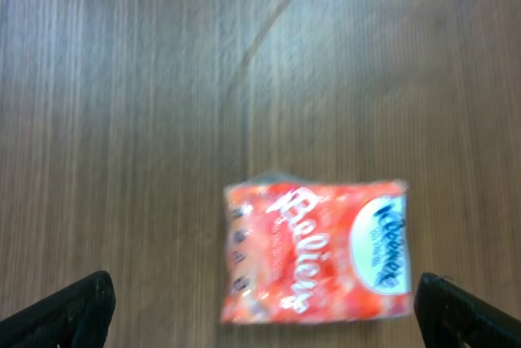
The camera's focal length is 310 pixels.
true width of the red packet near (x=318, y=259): 6.5 centimetres
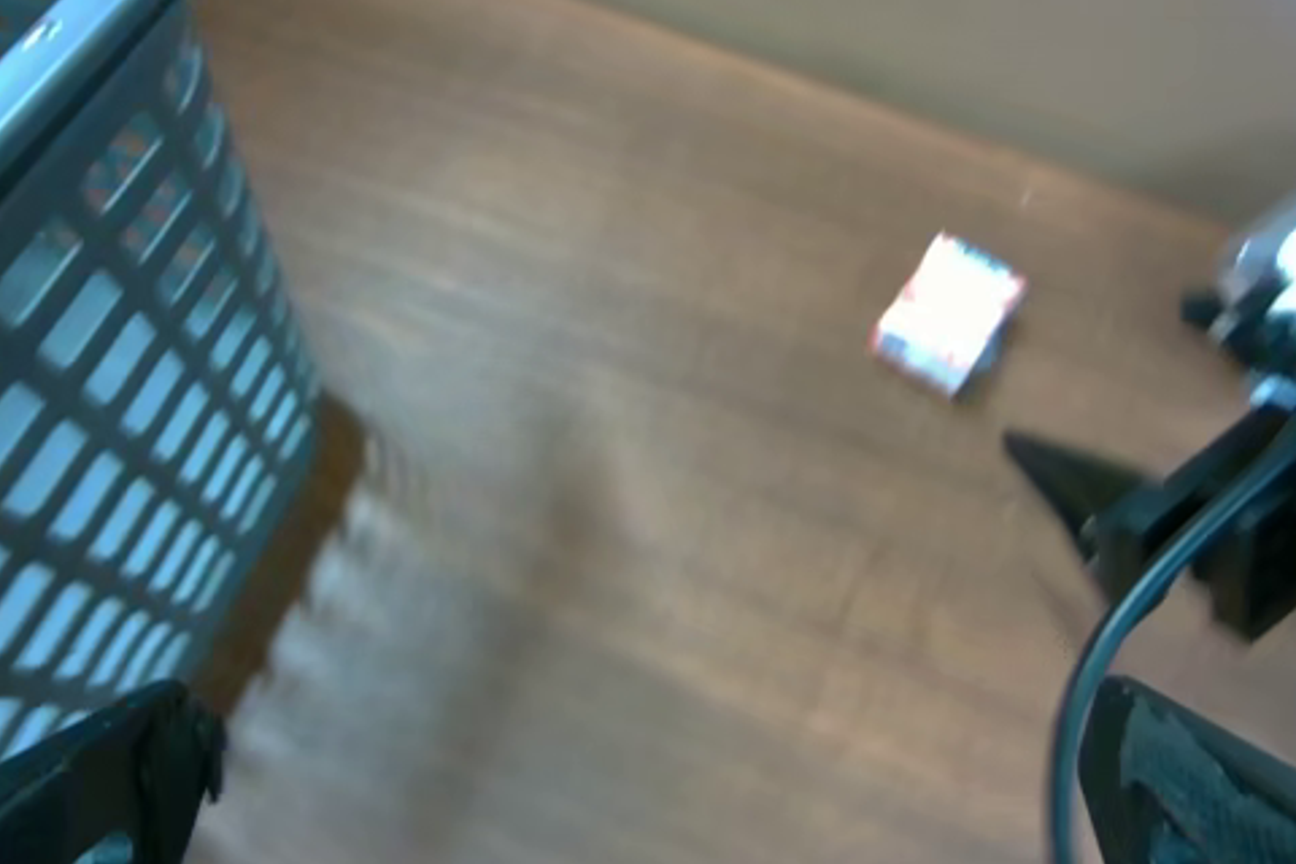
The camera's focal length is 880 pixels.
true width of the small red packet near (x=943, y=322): 5.5 centimetres
